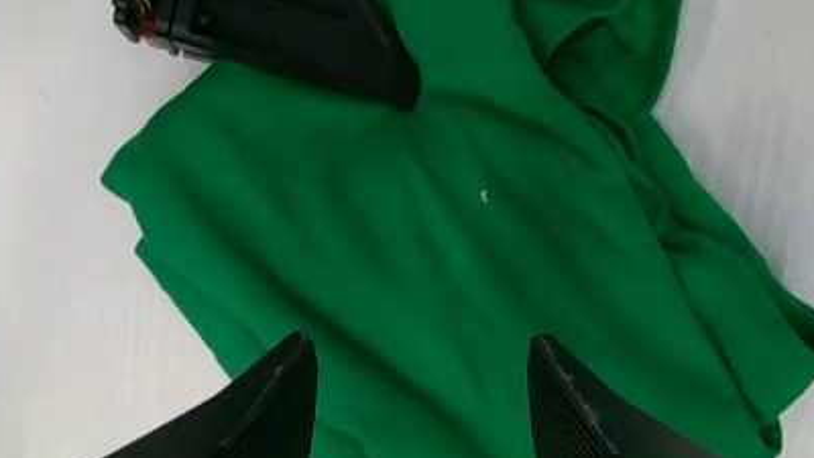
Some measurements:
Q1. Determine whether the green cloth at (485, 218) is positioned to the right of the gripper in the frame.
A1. Yes

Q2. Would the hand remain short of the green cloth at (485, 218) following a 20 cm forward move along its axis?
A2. No

